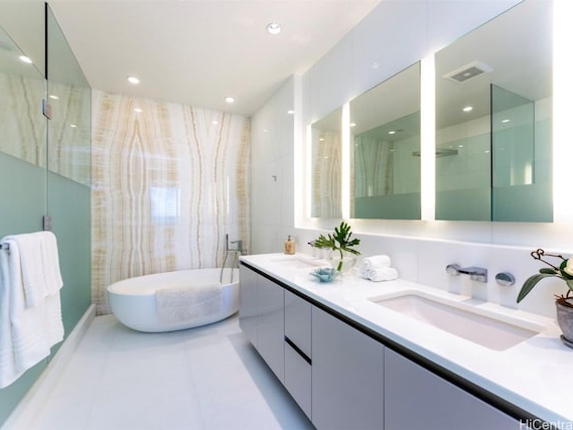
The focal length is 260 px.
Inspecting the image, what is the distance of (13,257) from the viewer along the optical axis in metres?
1.22

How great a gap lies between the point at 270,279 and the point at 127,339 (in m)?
1.70

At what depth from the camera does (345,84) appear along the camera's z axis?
2.09 metres

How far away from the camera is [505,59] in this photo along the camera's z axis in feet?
3.96

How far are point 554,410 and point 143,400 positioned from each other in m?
2.03

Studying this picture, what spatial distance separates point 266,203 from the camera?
129 inches

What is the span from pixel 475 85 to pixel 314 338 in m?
1.49

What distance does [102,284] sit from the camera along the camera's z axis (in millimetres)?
2980

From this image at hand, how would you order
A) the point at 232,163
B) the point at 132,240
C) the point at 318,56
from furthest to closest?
the point at 232,163 > the point at 132,240 > the point at 318,56

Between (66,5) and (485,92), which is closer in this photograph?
(485,92)

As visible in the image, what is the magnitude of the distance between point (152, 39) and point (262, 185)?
184cm

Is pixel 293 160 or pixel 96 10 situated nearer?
pixel 96 10

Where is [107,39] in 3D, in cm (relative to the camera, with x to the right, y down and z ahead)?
(-146, -143, 209)

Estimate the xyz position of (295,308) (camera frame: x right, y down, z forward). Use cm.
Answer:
(5, 53, 148)

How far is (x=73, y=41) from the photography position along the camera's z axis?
2.12 m

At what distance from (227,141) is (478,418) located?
3.61 metres

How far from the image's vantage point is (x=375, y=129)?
1859 millimetres

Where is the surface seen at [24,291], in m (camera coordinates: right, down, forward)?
(-1.29, 0.38, 1.25)

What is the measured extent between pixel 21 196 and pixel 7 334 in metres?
0.80

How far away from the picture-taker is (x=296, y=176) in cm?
264

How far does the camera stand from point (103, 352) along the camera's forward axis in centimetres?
221

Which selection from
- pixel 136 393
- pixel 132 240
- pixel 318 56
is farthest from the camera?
pixel 132 240
